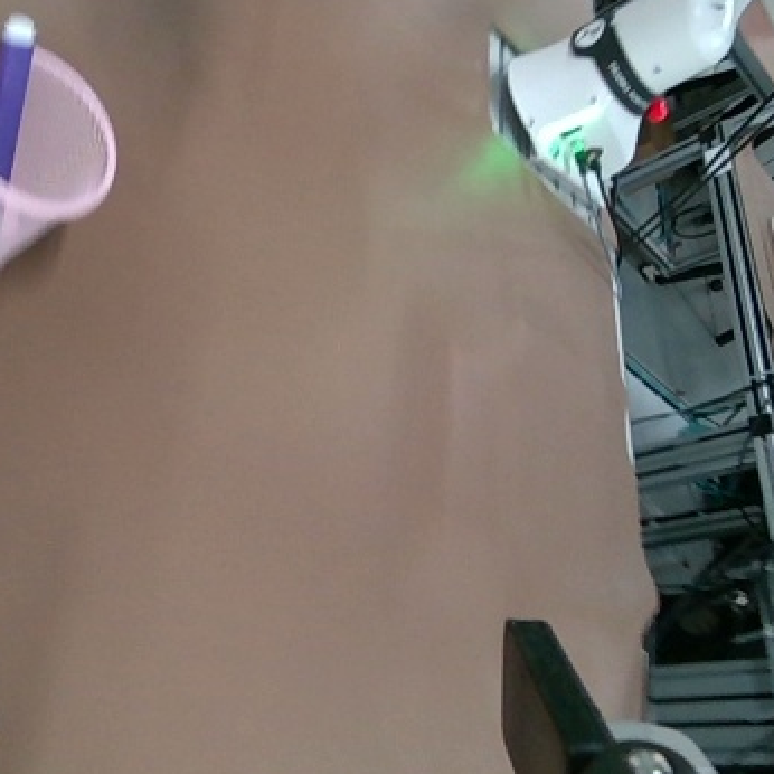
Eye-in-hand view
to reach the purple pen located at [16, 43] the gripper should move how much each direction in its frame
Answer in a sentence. It's 12.6 centimetres left, 16.7 centimetres up and 25.8 centimetres forward.
